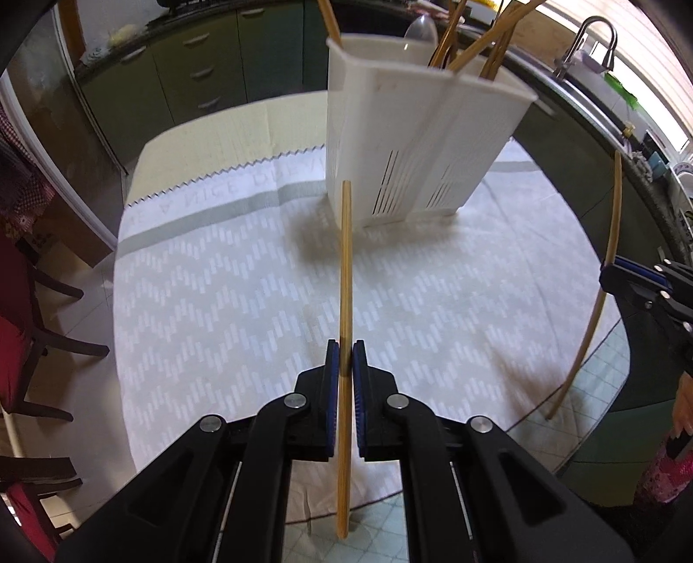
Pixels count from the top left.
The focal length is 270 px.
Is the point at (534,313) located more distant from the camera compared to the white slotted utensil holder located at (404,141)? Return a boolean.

True

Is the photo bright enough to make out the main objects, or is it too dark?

It is bright enough to make out the main objects clearly.

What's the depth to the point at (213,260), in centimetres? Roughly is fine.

Approx. 22 centimetres

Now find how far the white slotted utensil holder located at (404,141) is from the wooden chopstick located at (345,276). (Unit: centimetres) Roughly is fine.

Approx. 10 centimetres

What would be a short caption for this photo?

Gripper holding a wooden stick in a kitchen

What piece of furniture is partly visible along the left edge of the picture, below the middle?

A dark wooden chair with red upholstery

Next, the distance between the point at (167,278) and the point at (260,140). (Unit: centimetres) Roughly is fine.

Approx. 20 centimetres

